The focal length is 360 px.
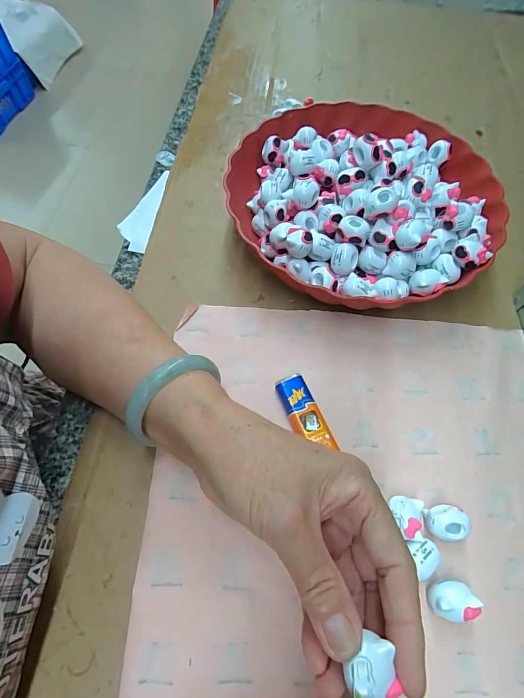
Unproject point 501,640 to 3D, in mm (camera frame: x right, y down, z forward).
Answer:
(142, 174, 213)

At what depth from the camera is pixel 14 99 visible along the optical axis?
1630 mm

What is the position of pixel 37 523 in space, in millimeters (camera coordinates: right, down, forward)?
(-121, 94, 192)

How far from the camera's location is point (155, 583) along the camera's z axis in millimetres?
218

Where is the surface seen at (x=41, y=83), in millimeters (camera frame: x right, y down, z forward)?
(-1111, -1339, 1789)

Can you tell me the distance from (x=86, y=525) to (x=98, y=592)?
0.040m

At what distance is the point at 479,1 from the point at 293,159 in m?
0.685

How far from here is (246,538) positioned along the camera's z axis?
232 millimetres

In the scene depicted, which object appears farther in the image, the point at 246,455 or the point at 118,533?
the point at 118,533

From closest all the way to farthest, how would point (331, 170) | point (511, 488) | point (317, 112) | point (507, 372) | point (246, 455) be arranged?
point (246, 455)
point (511, 488)
point (507, 372)
point (331, 170)
point (317, 112)

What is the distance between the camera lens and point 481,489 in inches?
9.83

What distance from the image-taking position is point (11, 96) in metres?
1.611

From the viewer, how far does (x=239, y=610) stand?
215 mm

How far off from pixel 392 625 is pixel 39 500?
0.183 m

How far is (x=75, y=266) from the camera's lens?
0.872ft

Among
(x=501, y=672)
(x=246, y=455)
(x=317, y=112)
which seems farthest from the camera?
(x=317, y=112)

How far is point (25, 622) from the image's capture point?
7.31 inches

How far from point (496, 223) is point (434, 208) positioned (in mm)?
53

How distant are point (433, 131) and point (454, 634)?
1.372 ft

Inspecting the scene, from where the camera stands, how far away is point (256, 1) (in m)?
0.581

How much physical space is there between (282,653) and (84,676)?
112mm

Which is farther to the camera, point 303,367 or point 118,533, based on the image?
point 303,367
